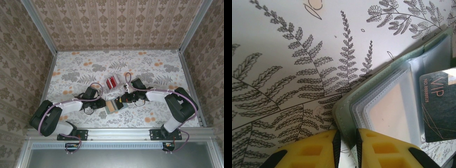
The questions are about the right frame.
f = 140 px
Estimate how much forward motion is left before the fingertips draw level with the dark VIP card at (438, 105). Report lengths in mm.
approximately 35 mm
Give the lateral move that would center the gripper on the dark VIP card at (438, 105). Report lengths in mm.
85 mm to the right
